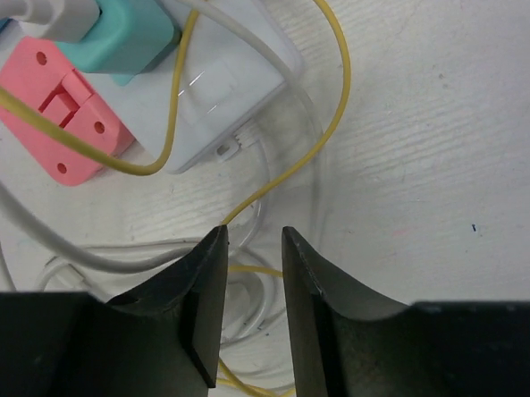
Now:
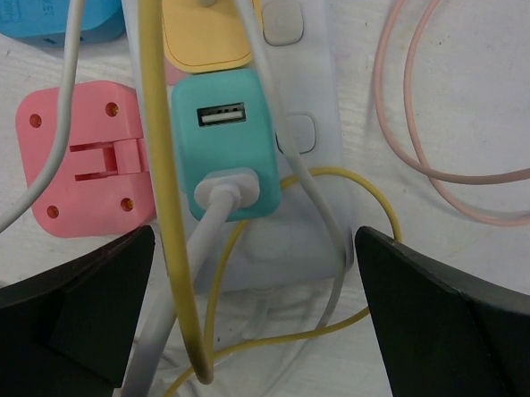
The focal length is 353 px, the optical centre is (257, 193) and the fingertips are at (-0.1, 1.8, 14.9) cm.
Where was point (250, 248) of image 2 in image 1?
[199, 97]
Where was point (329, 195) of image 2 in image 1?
[230, 7]
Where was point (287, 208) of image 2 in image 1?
[206, 43]
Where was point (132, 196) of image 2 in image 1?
[99, 117]
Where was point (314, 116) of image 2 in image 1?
out of view
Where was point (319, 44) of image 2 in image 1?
out of view
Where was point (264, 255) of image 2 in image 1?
[215, 98]
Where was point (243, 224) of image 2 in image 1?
[178, 80]
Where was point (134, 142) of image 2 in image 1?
[72, 74]
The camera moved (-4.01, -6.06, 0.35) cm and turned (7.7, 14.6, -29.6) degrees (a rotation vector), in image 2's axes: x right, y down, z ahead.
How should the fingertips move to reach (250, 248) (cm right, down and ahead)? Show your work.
Match in image 1: (199, 97)
Lens distortion: small
Corrected for the turn = (199, 97) rotated by (-7.7, -14.6, 29.6) degrees = (155, 101)
Shift in y = 101 - 248 = -147 px
Pixels from centre = 101 - 193 = -92 px
Depth = (focal length * move down - pixels from centre * move ahead) / shift = (353 * (-6.06) - (-92) * 0.35) / (-147) = (-2139.18 - (-32.2)) / (-147) = -2106.98 / (-147) = 14.3 cm
Right of the camera = (x - centre x) * depth / focal length = (250 - 257) * 14.3 / 353 = -0.3 cm
Down from the camera = (y - centre y) * depth / focal length = (248 - 193) * 14.3 / 353 = 2.2 cm
From the fingertips = (right, down, depth) - fingertips = (-0.3, 2.2, 14.3) - (-0.1, 1.8, 14.9) = (-0.2, 0.4, -0.6) cm
Between the fingers? yes
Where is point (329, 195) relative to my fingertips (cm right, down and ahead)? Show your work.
Match in image 1: (230, 7)
Lens distortion: small
Corrected for the turn = (230, 7) rotated by (-7.7, -14.6, 29.6) degrees = (226, 48)
Shift in y = 48 - 195 = -147 px
Pixels from centre = 48 - 193 = -145 px
Depth = (focal length * move down - pixels from centre * move ahead) / shift = (353 * (-6.06) - (-145) * 0.35) / (-147) = (-2139.18 - (-50.75)) / (-147) = -2088.43 / (-147) = 14.2 cm
Right of the camera = (x - centre x) * depth / focal length = (329 - 257) * 14.2 / 353 = 2.9 cm
Down from the camera = (y - centre y) * depth / focal length = (195 - 193) * 14.2 / 353 = 0.1 cm
From the fingertips = (right, down, depth) - fingertips = (2.9, 0.1, 14.2) - (-0.1, 1.8, 14.9) = (3.0, -1.7, -0.7) cm
Between the fingers? maybe
